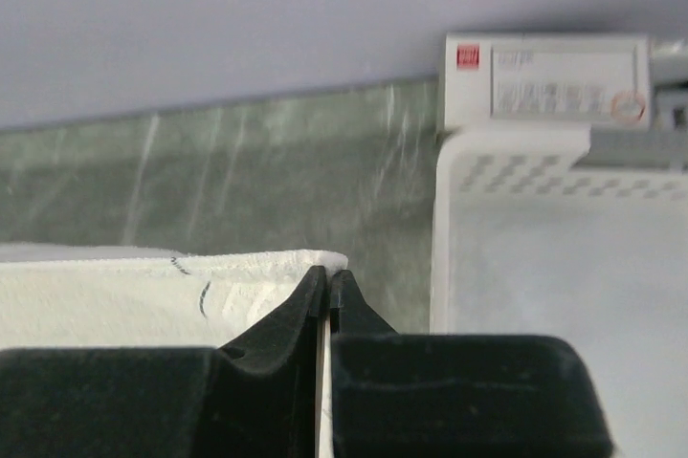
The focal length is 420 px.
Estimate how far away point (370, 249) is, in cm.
26.1
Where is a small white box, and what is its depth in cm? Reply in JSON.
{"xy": [514, 76], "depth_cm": 23.2}
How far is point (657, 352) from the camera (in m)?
0.234
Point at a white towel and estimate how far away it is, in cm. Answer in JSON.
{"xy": [181, 300], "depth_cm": 18.8}
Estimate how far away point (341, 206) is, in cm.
26.6
